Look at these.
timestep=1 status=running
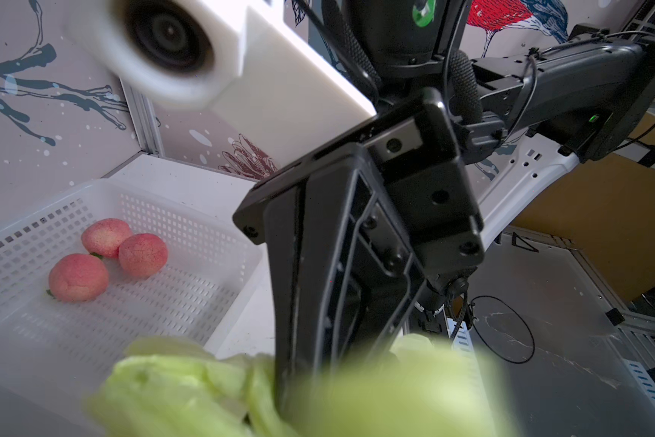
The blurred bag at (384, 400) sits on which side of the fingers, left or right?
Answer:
Right, as far as I can tell.
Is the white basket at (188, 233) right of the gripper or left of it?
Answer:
Left, as far as I can tell.
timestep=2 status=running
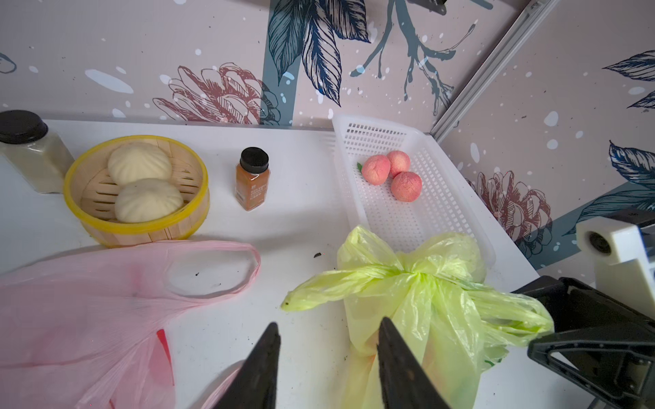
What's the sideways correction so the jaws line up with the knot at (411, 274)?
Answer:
That's 0.075 metres right.
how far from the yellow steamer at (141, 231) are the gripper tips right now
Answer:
About 0.304 metres.
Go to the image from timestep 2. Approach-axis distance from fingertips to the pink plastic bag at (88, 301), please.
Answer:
I'd say 0.125 metres.
